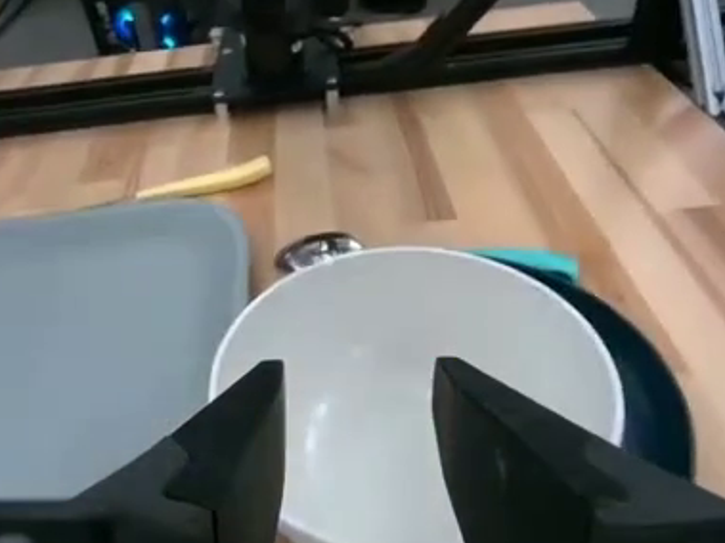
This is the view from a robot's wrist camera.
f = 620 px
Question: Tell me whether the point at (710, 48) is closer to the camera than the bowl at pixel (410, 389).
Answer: no

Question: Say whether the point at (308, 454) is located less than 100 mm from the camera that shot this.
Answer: no

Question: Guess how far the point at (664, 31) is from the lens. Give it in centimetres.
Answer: Its depth is about 60.1 cm.

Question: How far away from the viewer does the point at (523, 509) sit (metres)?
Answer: 0.074 m or so.

